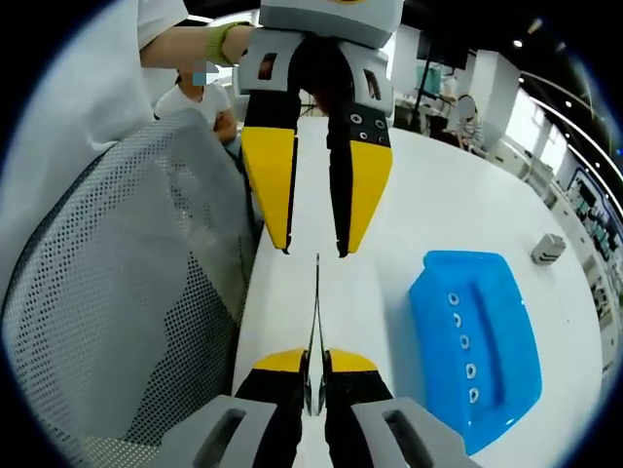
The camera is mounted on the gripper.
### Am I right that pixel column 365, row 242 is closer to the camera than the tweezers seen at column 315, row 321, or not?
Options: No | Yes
No

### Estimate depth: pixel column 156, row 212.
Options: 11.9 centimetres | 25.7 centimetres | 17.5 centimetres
11.9 centimetres

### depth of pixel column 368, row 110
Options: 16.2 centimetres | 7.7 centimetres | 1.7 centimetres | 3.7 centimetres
7.7 centimetres

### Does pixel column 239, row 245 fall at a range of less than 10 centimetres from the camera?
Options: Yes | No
No

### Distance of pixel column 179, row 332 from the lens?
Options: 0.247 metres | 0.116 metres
0.116 metres

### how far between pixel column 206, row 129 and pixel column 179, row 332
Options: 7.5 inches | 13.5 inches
7.5 inches

